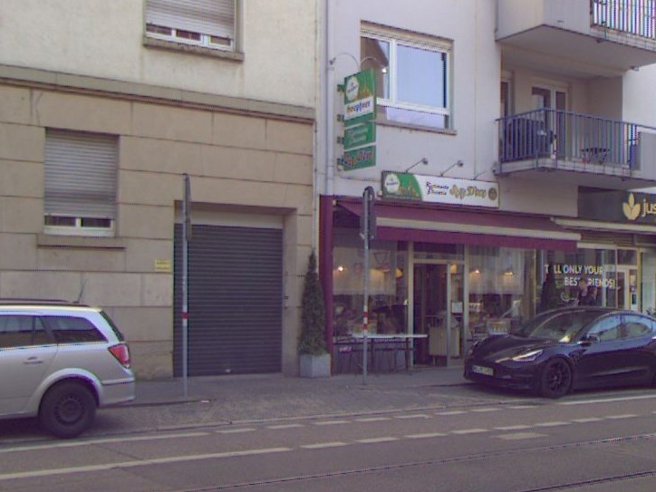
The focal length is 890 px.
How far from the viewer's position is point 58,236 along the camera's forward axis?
14.1 metres

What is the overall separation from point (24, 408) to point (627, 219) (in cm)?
1584

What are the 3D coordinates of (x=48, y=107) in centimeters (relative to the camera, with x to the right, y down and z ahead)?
(-437, -208, 1420)

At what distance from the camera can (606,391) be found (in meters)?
14.3

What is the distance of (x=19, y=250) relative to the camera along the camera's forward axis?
13890 millimetres

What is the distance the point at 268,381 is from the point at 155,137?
437 cm

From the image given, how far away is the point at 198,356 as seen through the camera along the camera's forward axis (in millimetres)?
15813

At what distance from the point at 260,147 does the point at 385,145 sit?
2803 millimetres

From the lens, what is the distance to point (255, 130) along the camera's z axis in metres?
16.1

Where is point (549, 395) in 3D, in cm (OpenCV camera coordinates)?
(346, 225, 1376)

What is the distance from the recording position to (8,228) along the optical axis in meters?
13.8

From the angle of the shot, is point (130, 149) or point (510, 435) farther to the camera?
point (130, 149)

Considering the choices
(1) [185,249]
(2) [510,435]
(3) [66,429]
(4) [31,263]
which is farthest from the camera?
(1) [185,249]

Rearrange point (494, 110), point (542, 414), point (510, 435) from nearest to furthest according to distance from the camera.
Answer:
point (510, 435) → point (542, 414) → point (494, 110)

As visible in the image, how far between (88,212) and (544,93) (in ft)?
39.1

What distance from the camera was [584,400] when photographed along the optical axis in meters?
13.1

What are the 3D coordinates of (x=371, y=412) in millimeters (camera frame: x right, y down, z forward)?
(573, 2126, 11762)

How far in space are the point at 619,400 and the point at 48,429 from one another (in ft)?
26.5

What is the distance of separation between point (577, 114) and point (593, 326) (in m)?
6.91

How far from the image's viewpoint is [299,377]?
49.0ft

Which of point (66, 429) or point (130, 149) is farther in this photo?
point (130, 149)

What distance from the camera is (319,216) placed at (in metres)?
16.8

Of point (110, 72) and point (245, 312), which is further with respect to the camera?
point (245, 312)
